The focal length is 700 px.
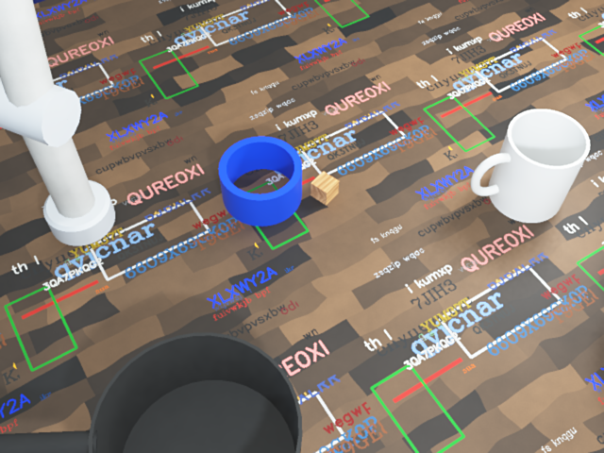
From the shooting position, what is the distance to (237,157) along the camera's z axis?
79.9 centimetres

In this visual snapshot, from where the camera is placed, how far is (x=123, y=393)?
60.1 centimetres

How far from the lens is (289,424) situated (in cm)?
63.8

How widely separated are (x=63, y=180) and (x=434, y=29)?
0.565 m

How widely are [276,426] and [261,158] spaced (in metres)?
0.317

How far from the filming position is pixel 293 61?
0.945 metres

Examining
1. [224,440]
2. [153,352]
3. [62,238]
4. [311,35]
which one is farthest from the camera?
[311,35]

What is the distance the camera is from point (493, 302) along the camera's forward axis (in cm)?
73.1

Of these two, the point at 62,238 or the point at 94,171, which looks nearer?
the point at 62,238

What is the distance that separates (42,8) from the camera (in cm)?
100.8

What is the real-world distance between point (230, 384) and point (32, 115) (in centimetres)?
30.8

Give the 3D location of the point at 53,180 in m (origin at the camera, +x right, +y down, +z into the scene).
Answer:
(-0.249, -0.046, 0.697)

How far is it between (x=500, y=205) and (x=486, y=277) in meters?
0.096

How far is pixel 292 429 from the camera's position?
631 mm

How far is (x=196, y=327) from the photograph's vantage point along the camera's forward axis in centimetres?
71.3

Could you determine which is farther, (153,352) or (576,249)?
(576,249)

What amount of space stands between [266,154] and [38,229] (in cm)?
27.2

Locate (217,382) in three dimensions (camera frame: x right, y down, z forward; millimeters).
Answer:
(-82, 151, 674)

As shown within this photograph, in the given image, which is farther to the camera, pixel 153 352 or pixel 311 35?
pixel 311 35

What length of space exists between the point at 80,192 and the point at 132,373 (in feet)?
0.729

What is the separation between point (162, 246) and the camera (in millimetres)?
770

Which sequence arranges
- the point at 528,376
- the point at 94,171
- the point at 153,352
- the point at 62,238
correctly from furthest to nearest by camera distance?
1. the point at 94,171
2. the point at 62,238
3. the point at 528,376
4. the point at 153,352

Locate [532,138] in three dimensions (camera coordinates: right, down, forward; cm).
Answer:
(26.4, -10.1, 79.6)
